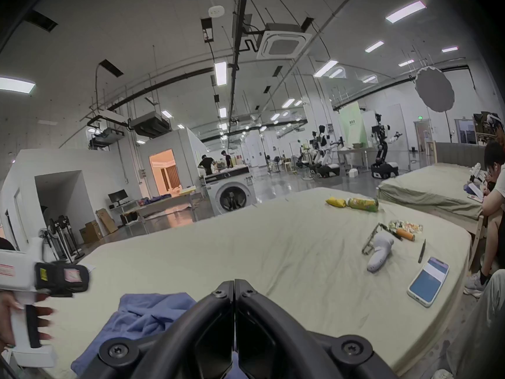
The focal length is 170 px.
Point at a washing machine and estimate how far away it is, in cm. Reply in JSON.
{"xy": [229, 188], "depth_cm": 215.7}
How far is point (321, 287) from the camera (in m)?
0.343
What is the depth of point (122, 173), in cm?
574.1
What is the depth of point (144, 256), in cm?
76.8
